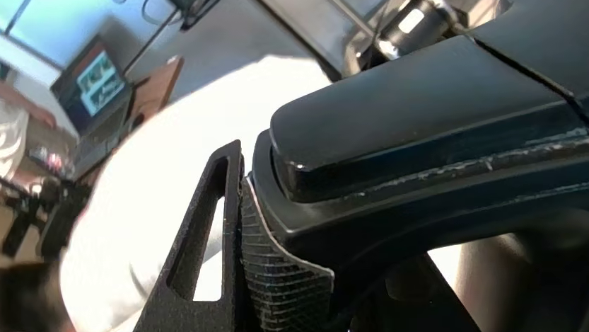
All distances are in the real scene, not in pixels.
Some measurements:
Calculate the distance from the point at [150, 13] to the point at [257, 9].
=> Roughly 0.36 meters.
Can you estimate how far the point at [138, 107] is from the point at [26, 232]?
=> Looks like 0.51 meters.
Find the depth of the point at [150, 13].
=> Close to 1.48 meters.
